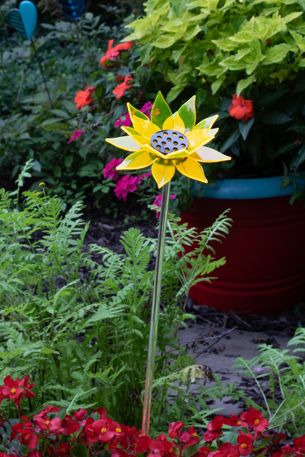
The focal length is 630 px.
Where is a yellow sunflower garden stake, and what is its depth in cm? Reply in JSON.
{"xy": [166, 157], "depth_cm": 105.8}
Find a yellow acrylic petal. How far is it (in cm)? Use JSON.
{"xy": [137, 160], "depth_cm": 111.8}
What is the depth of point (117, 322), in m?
1.57
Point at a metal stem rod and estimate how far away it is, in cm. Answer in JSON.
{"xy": [155, 307], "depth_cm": 118.7}
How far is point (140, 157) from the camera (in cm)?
112.9
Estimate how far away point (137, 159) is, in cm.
112.3
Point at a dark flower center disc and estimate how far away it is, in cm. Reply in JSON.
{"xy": [169, 141], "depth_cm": 110.0}
